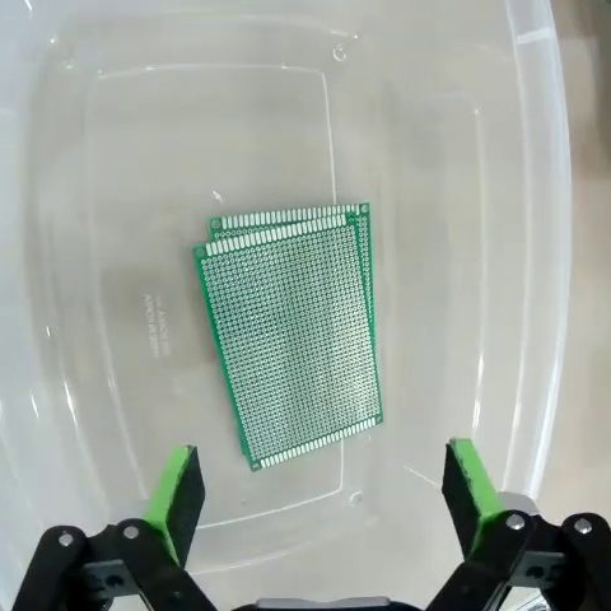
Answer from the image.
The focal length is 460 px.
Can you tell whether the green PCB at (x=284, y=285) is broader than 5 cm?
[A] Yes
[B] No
A
